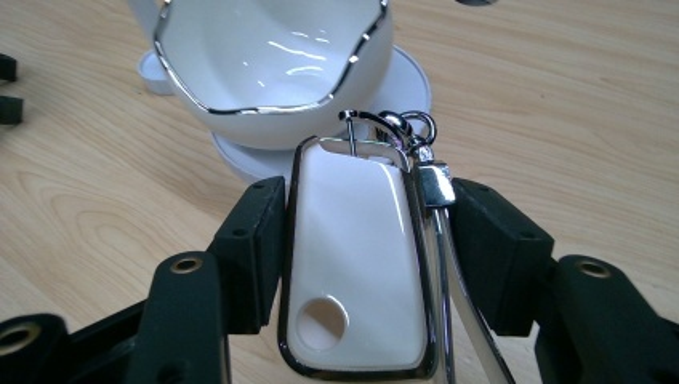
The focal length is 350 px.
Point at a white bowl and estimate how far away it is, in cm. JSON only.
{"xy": [274, 64], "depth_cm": 25.7}
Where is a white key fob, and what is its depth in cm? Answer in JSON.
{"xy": [354, 320], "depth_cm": 7.2}
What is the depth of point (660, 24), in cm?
30.1
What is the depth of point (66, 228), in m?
0.23
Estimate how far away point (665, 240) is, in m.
0.20
